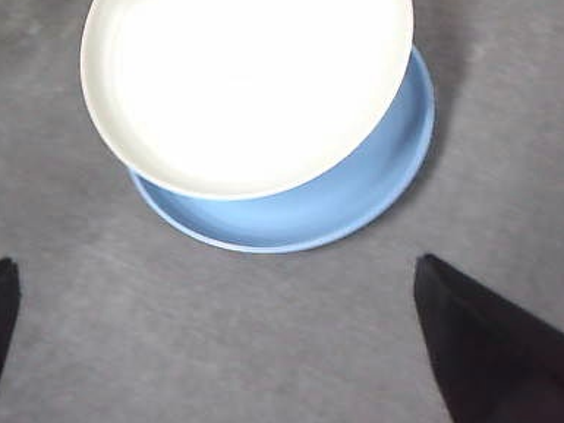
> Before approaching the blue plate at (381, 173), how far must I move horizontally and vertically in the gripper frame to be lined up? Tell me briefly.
Shift 4.0 in to the right and 4.1 in down.
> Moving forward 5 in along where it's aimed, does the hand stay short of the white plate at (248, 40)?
Yes.
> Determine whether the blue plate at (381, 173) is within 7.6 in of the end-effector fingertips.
No.
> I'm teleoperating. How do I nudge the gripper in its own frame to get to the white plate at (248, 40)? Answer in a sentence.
Move 0.7 in to the right, 1.1 in down and 11.3 in forward.
